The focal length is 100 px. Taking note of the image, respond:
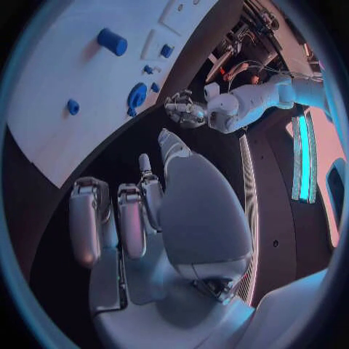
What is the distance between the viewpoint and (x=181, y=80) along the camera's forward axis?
1.380ft

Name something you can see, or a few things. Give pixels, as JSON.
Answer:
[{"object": "board", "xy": [66, 138]}]

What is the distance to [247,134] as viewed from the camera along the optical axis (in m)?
2.093

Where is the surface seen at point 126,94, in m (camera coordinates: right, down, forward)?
(-0.103, -0.145, 0.177)

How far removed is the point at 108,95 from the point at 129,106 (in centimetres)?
8.1

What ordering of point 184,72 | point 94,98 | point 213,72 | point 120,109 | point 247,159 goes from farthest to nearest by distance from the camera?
1. point 247,159
2. point 213,72
3. point 184,72
4. point 120,109
5. point 94,98

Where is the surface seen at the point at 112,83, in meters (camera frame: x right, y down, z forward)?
(-0.103, -0.127, 0.124)

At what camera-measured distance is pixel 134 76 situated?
0.513 ft

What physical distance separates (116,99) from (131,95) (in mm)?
40

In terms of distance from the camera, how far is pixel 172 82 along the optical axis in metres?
0.344

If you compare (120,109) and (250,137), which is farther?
(250,137)

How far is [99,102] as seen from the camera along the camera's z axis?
0.125 m

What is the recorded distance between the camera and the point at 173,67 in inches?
10.11

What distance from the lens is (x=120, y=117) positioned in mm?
221

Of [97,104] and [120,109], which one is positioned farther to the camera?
[120,109]

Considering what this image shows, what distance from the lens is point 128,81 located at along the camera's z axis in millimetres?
154

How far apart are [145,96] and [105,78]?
13.4 cm

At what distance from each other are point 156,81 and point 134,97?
103mm
